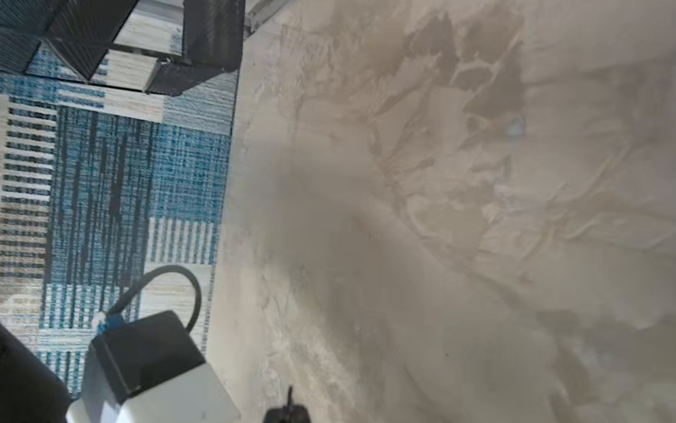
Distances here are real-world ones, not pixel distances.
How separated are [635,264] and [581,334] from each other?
0.025m

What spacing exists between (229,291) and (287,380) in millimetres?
207

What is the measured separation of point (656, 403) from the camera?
11.6cm

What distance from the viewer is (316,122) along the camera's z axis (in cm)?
31.5

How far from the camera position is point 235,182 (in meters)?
0.527

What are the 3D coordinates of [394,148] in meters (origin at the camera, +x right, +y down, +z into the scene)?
(0.029, -0.032, 0.224)

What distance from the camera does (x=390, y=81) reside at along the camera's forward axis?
0.232 metres

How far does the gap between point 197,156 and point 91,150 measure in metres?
0.157

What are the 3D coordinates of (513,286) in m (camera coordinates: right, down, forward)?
(0.061, 0.025, 0.154)

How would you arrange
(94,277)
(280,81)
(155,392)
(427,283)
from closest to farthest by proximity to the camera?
1. (155,392)
2. (427,283)
3. (280,81)
4. (94,277)

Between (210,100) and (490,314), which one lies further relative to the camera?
(210,100)

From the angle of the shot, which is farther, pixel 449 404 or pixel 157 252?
pixel 157 252

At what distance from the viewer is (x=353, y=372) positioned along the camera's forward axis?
23.9 centimetres

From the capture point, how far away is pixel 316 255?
0.295m

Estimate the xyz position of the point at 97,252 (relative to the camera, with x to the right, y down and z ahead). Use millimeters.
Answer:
(-376, 60, 583)

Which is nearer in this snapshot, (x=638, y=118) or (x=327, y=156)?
(x=638, y=118)

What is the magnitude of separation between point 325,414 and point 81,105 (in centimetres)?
53.3

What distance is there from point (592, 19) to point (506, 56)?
0.031 meters

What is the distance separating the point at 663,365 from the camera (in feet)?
0.380

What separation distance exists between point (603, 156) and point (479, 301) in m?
0.064

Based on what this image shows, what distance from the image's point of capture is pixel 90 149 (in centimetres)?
55.6

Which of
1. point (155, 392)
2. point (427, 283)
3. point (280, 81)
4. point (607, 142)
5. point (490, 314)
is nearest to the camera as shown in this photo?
point (155, 392)

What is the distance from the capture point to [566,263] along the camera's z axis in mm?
139
